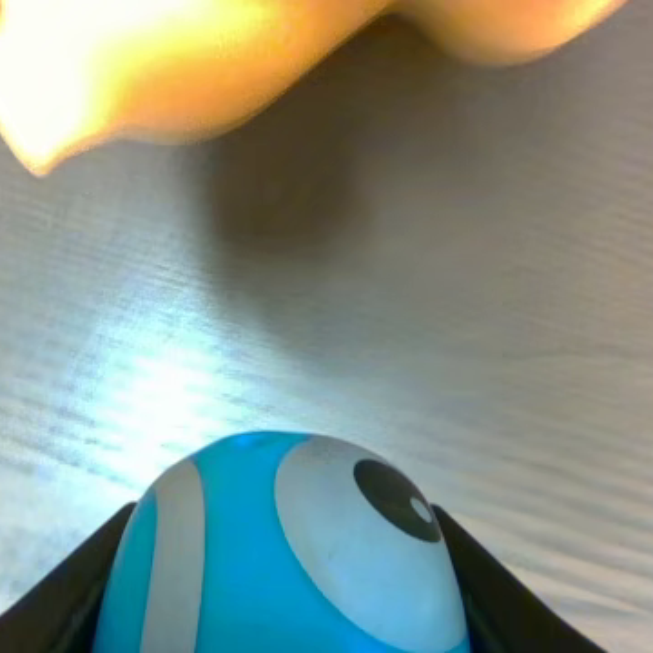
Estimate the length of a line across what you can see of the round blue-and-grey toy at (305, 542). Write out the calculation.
Real size ≈ 4.1 cm
Edge pixels: (122, 542), (443, 542)
Size in the image = 443 − 122 = 321 px
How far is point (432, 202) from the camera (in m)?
0.16
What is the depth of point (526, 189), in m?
0.16
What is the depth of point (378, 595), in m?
0.07
